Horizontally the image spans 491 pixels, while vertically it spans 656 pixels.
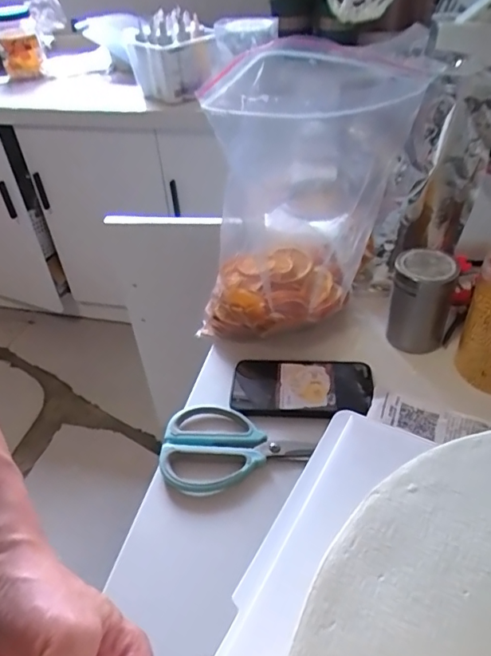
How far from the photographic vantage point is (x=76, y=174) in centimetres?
135.0

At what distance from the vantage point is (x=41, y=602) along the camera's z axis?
24.3 centimetres

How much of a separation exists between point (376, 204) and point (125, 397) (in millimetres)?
1410

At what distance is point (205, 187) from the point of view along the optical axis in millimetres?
1272

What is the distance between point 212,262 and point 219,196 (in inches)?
7.99

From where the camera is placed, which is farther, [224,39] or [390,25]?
[390,25]

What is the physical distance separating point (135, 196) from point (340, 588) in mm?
1311

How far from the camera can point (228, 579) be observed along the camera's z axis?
42.3 cm

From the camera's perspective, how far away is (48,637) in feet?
0.755

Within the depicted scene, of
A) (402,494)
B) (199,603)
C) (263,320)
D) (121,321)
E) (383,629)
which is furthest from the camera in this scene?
(121,321)

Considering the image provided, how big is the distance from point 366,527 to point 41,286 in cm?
166.0

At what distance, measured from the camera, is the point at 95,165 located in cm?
132.6

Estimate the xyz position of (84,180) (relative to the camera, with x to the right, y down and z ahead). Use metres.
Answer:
(-0.438, -0.399, 1.347)

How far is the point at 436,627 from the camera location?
0.154 m

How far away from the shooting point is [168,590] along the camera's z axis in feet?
1.386

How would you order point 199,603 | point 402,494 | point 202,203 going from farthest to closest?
point 202,203 > point 199,603 > point 402,494

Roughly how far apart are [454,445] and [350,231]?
428 mm

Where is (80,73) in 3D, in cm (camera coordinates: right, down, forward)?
(-52.0, -80.5, 156.9)

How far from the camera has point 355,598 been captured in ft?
0.532

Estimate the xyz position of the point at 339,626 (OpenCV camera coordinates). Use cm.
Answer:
(3.0, 9.4, 15.7)

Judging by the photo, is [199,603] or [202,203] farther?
[202,203]

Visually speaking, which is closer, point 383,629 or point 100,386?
point 383,629

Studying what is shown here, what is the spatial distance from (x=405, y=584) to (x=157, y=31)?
4.358 feet
